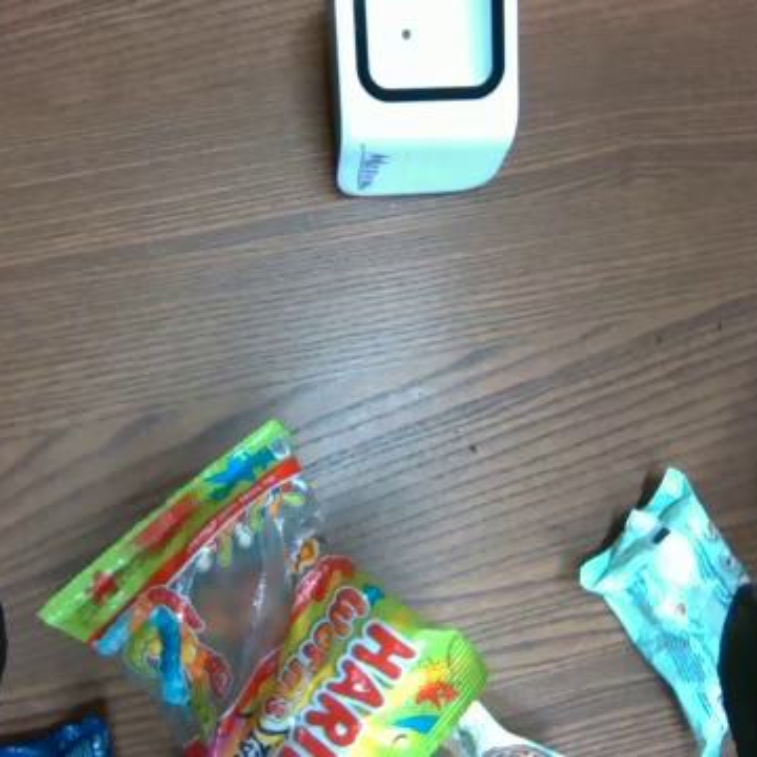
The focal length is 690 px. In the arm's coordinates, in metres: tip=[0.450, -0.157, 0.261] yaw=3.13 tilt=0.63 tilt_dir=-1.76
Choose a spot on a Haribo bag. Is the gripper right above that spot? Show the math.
Haribo bag: at (293, 665)
Going straight down, the gripper lands at: (284, 529)
Offset right in the image: about 0.005 m
Offset up in the image: about -0.057 m
Image right, in the arm's axes = (cos(yaw), sin(yaw)) = (cos(3.13), sin(3.13)) = (-1.000, 0.012)
Image up, in the arm's axes = (-sin(yaw), cos(yaw)) = (-0.012, -1.000)
Move = offset right * image right + offset up * image up = 0.005 * (-1.000, 0.012) + (-0.057) * (-0.012, -1.000) = (-0.004, 0.057) m
Goal = tip + move = (0.450, -0.157) + (-0.004, 0.057) = (0.446, -0.100) m
Length of the move = sqrt((-0.004)^2 + 0.057^2) = 0.057 m
Lined up (within 0.02 m)? 0.057 >= 0.02, so no
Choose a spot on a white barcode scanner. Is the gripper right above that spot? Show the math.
White barcode scanner: at (423, 51)
Going straight down, the gripper lands at: (284, 529)
Offset right in the image: about 0.057 m
Offset up in the image: about 0.224 m
Image right, in the arm's axes = (cos(yaw), sin(yaw)) = (cos(3.13), sin(3.13)) = (-1.000, 0.012)
Image up, in the arm's axes = (-sin(yaw), cos(yaw)) = (-0.012, -1.000)
Move = offset right * image right + offset up * image up = 0.057 * (-1.000, 0.012) + 0.224 * (-0.012, -1.000) = (-0.060, -0.223) m
Goal = tip + move = (0.450, -0.157) + (-0.060, -0.223) = (0.390, -0.380) m
Length of the move = sqrt((-0.060)^2 + (-0.223)^2) = 0.231 m
Lined up (within 0.02 m)? 0.231 >= 0.02, so no
